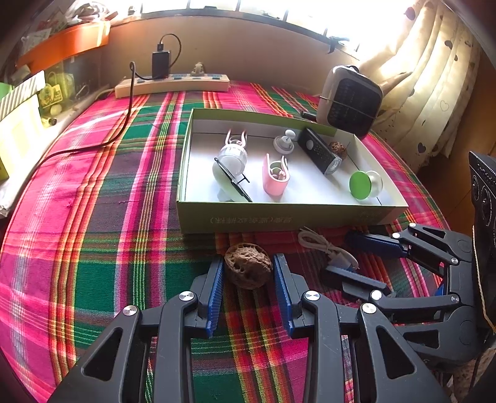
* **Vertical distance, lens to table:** 12.4 centimetres
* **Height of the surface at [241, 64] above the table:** 4.3 centimetres
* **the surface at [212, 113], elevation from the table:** 3.2 centimetres
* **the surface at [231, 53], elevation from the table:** 7.6 centimetres
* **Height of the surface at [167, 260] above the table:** 0.0 centimetres
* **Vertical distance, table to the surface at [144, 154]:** 0.0 centimetres
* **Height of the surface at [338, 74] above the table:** 11.3 centimetres
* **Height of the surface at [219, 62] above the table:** 4.2 centimetres
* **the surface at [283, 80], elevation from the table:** 1.9 centimetres
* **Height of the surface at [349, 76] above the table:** 11.9 centimetres
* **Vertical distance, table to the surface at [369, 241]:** 2.3 centimetres
